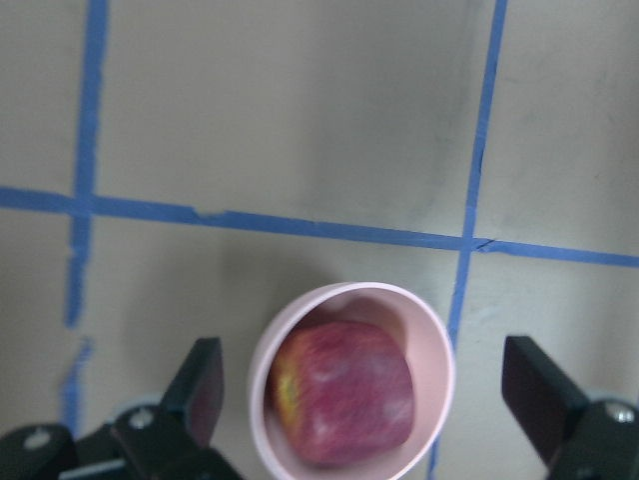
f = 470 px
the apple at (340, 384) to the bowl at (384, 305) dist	6.3 cm
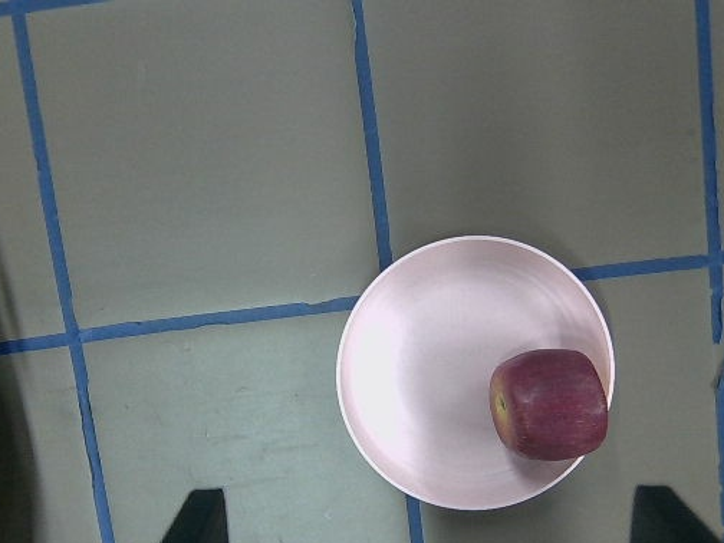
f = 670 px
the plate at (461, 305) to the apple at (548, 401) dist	10.3 cm
